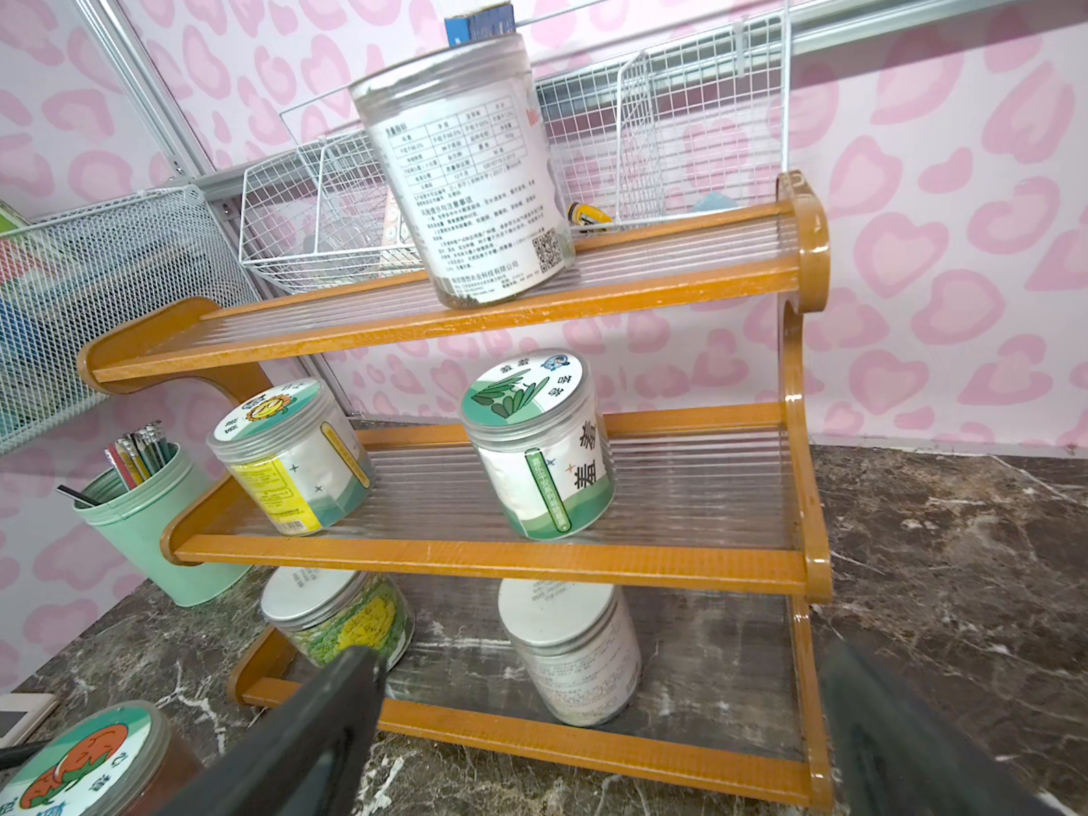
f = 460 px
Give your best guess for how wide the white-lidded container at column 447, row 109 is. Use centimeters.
7.7 centimeters.

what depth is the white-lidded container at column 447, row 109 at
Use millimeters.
196 millimeters.

